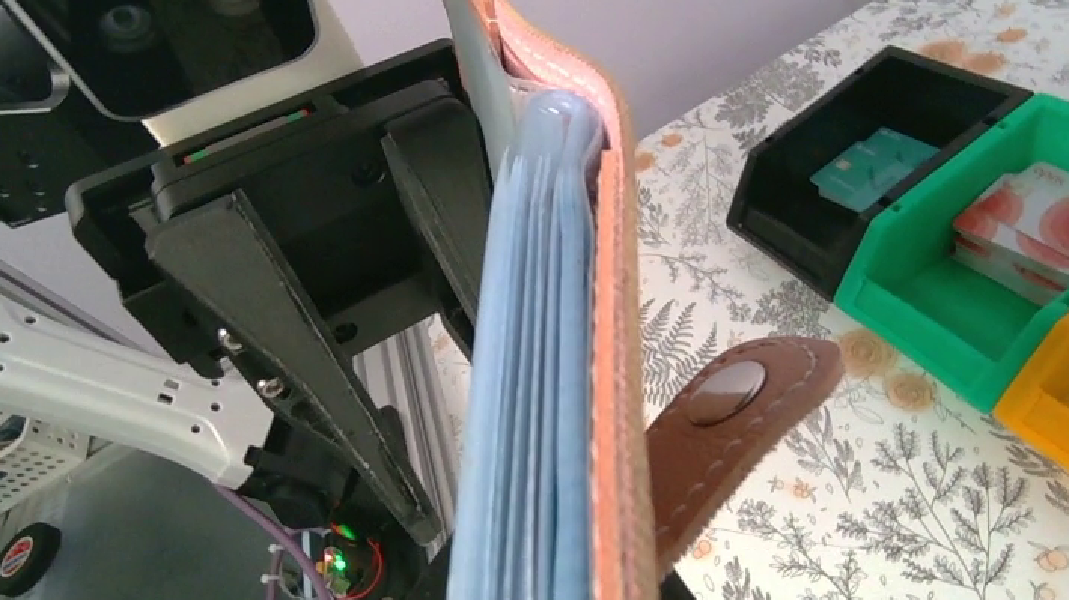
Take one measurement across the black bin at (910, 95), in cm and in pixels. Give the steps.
Physical size ≈ 18.5 cm
Opposite edges: (766, 251), (948, 65)
Size in pixels = √((948 - 766)² + (251 - 65)²) = 260 px
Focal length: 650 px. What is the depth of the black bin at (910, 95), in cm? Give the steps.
Distance from the camera = focal length · physical size / size in pixels = 650 · 18.5 / 260 = 46.2 cm
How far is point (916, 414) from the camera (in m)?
0.41
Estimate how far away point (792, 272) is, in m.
0.49
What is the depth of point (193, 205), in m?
0.13
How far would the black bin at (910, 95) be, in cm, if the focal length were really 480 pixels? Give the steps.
Distance from the camera = focal length · physical size / size in pixels = 480 · 18.5 / 260 = 34.2 cm
